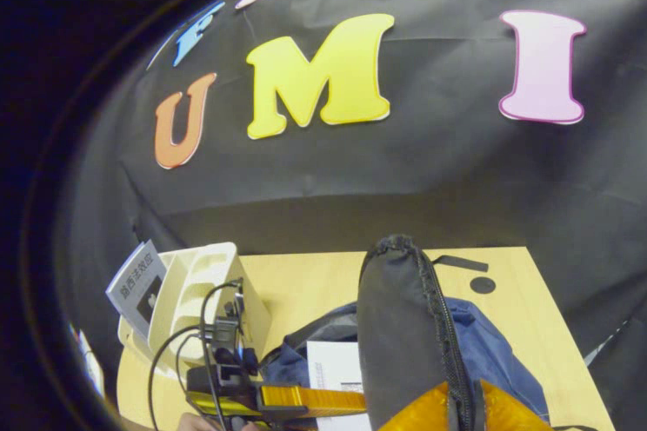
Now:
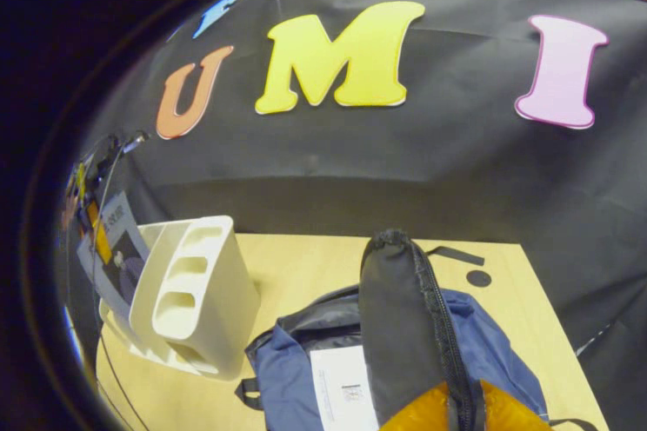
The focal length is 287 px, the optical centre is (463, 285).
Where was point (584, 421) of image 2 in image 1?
[589, 427]
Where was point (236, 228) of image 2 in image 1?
[242, 252]
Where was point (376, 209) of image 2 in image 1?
[376, 224]
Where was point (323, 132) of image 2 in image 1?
[315, 152]
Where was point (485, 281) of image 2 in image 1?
[489, 287]
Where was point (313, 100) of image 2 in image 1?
[301, 121]
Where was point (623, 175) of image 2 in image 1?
[622, 168]
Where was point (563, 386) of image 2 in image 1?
[569, 391]
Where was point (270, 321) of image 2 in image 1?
[280, 338]
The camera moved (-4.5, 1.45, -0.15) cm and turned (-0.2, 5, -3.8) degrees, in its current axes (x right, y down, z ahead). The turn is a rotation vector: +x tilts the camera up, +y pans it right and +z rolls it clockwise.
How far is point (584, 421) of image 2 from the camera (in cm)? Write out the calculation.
In image 1: (589, 427)
Lens distortion: too large to triangulate
Depth by eye ≈ 38.2 cm
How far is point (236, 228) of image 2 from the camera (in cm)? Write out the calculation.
In image 1: (242, 252)
Lens distortion: too large to triangulate
Depth by eye ≈ 60.5 cm
